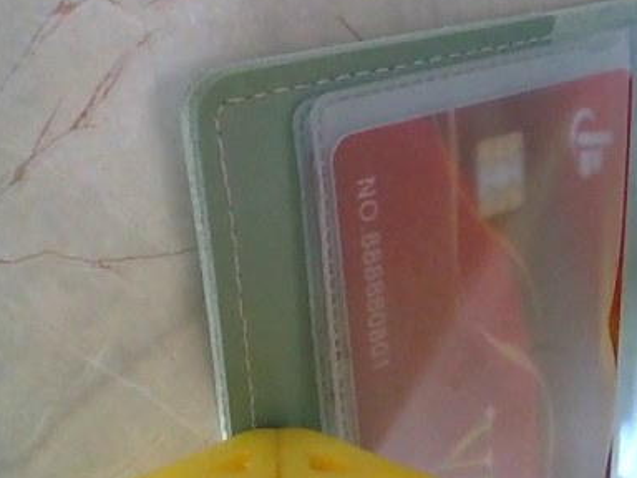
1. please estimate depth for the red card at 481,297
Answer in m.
From where the picture was taken, the red card at 481,297 is about 0.096 meters away.
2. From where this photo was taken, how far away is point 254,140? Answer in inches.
The camera is separated from point 254,140 by 3.0 inches.
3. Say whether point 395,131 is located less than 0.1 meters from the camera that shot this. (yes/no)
Yes
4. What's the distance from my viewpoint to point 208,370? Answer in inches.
Relative to the camera, point 208,370 sits at a depth of 3.4 inches.
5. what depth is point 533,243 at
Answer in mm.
The range from the camera to point 533,243 is 99 millimeters.
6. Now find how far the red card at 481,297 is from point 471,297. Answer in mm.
distance from point 471,297 to the red card at 481,297 is roughly 2 millimeters
